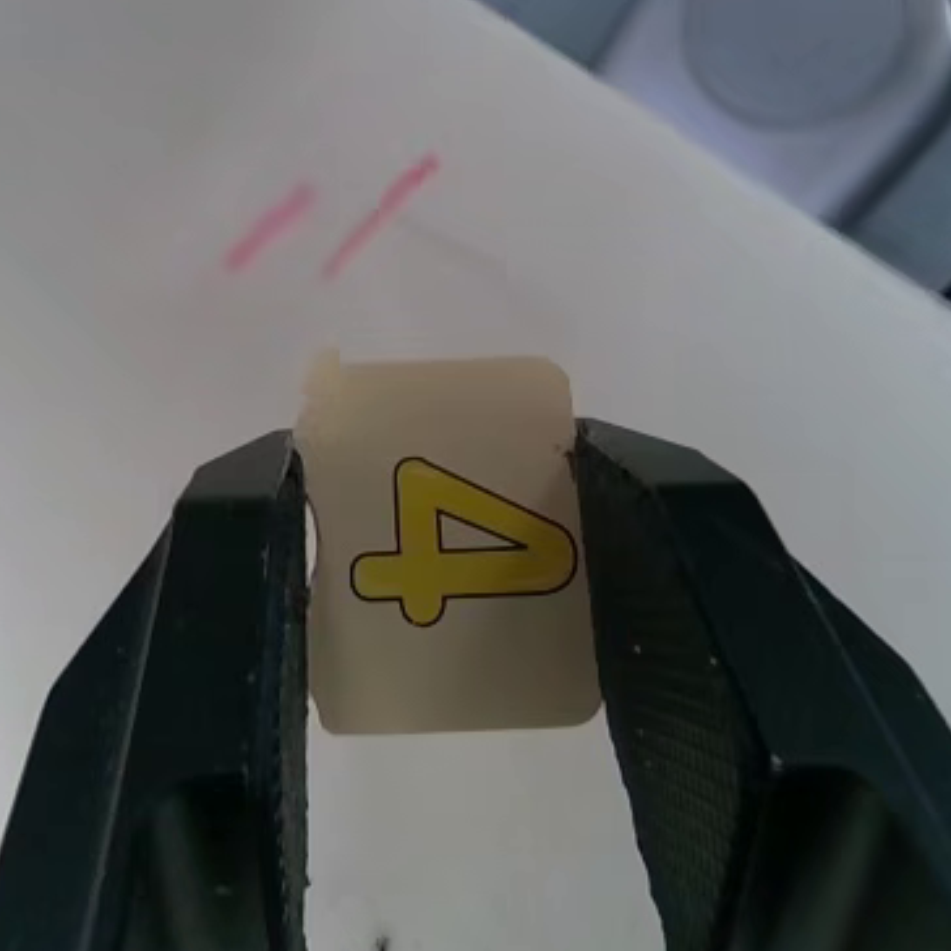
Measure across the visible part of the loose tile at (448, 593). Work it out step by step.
Physical size ≈ 3.4 cm
Opposite edges: (435, 360), (457, 731)
Apparent size = √((457 − 435)² + (731 − 360)²) = 372 px
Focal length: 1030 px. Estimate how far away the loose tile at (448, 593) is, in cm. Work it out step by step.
Depth = focal length × physical size / apparent size = 1030 × 3.4 / 372 = 9.4 cm
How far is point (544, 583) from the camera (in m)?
0.09
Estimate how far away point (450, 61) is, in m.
0.15
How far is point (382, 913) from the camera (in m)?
0.11
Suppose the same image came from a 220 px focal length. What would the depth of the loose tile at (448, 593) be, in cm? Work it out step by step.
Depth = focal length × physical size / apparent size = 220 × 3.4 / 372 = 2.0 cm
